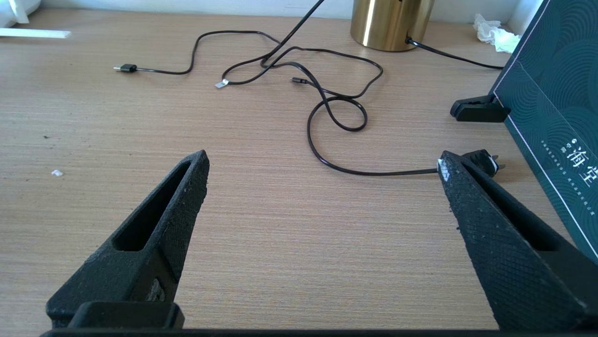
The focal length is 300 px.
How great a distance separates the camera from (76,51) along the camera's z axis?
17.61 inches

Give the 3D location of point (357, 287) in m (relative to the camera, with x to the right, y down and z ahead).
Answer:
(0.043, 0.092, 0.231)

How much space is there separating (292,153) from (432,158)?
15.2cm

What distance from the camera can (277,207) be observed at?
278 mm

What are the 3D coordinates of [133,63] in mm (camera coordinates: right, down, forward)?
(-243, -151, 431)

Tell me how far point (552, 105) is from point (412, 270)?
222mm

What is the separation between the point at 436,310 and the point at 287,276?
0.377ft

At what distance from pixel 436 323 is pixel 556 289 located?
0.182 m

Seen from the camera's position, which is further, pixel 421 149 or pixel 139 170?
pixel 421 149

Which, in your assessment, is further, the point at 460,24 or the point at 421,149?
the point at 460,24

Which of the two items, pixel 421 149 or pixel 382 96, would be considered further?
pixel 382 96

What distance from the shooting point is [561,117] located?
0.934ft

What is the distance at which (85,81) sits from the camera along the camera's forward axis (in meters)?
0.400

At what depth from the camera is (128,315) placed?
5.6cm

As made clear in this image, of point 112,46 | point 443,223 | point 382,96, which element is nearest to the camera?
point 443,223

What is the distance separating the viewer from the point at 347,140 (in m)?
0.337

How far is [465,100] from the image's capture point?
357 millimetres

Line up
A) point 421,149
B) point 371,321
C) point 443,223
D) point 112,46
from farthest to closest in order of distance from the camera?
point 112,46, point 421,149, point 443,223, point 371,321

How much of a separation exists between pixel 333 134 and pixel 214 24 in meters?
0.329

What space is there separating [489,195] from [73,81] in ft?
1.623

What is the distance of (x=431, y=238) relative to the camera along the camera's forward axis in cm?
26.1

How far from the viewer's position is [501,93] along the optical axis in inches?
14.78

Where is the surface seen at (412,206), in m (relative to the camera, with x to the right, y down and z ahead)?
(0.104, 0.036, 0.282)
